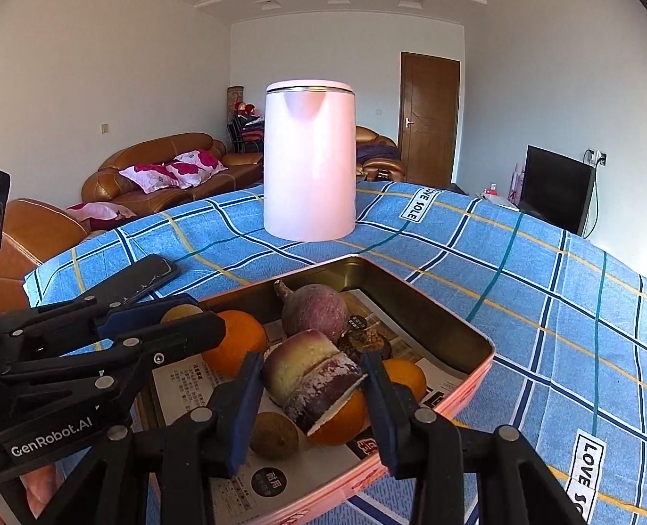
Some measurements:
Prompt: Range to pixel (x=312, y=162)? Reply in plain English.
Response: That's 348 millimetres.

Prompt: Work out how far pixel (x=459, y=381) is from the camera's viewpoint. Reply in plain English.
Response: 172 millimetres, roughly.

Prompt: Depth reading at pixel (x=353, y=261)? Reply in plain English.
Response: 252 millimetres, roughly.

Prompt: What's the distance to pixel (x=118, y=278) from the camera position? Reply in plain English.
Response: Around 275 millimetres.

